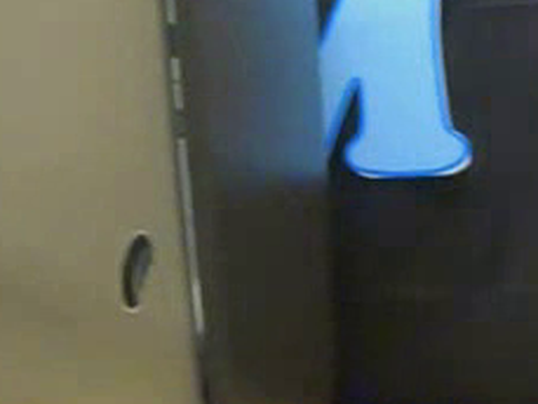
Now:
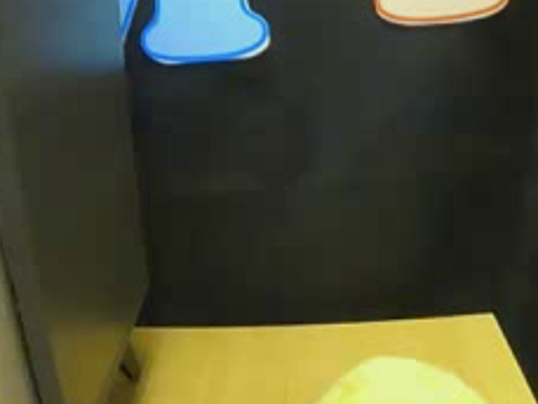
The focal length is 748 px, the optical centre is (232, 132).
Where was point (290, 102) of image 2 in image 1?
[486, 214]
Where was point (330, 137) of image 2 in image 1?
[526, 251]
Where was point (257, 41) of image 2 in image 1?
[458, 158]
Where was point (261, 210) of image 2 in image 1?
[454, 319]
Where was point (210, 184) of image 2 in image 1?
[406, 292]
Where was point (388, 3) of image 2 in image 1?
out of view
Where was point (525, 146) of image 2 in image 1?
out of view
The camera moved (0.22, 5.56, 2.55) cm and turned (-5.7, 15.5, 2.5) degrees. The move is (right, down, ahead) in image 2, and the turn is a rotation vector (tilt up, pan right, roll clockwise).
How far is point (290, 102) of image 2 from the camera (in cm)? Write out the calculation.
Match in image 1: (486, 214)
Lens distortion: too large to triangulate
Depth ~ 85.6 cm
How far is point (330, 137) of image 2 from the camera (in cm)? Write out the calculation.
Match in image 1: (526, 251)
Lens distortion: too large to triangulate
Depth ~ 86.5 cm
